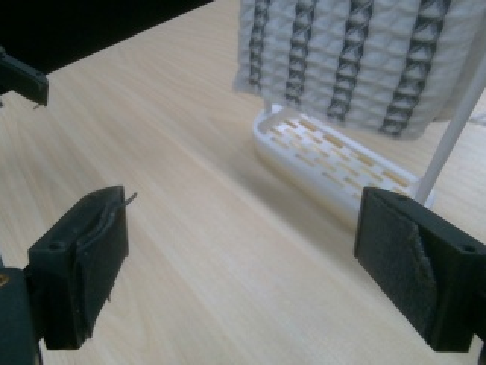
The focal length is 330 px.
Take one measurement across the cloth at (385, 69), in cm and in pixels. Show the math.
Real span: about 14.6 cm
Edge pixels: (237, 69), (473, 69)
Span in pixels = 473 - 237 = 236 px
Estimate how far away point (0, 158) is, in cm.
37.5
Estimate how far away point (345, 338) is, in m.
0.202
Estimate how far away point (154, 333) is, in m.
0.220
